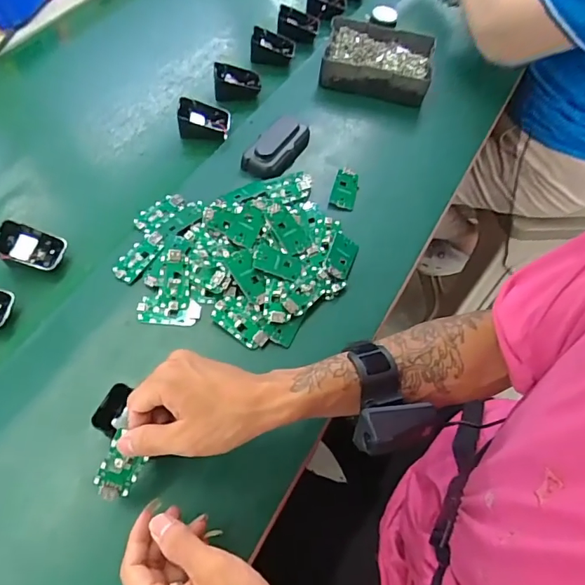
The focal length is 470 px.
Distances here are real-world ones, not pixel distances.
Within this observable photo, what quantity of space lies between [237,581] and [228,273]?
11.36 inches

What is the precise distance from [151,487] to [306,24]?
0.73 metres

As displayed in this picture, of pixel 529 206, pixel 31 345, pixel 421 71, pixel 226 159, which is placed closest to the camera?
pixel 31 345

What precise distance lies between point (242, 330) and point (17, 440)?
0.23 m

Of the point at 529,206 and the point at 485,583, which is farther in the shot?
the point at 529,206

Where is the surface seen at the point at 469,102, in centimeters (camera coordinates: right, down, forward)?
(27.3, -29.4, 73.9)

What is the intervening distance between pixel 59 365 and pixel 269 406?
241 mm

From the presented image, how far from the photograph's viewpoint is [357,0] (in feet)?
2.83

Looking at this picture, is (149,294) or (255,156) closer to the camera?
(149,294)

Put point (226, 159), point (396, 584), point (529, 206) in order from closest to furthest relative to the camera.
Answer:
point (396, 584), point (226, 159), point (529, 206)

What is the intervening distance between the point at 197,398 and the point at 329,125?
479 mm

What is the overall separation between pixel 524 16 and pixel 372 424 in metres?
0.67

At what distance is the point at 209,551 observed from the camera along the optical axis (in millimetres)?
315

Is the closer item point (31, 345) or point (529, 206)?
point (31, 345)

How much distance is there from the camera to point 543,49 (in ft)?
2.43

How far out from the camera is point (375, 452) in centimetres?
35.4

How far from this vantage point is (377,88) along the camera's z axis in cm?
71.0

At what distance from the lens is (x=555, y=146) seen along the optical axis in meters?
0.86

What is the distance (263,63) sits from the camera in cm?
73.4

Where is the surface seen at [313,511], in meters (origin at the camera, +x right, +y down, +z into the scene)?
(0.029, 0.305, 0.653)

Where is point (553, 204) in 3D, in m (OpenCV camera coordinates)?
(0.495, -0.167, 0.909)

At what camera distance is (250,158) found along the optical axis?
59.7 centimetres

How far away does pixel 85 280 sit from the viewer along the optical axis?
0.51 m
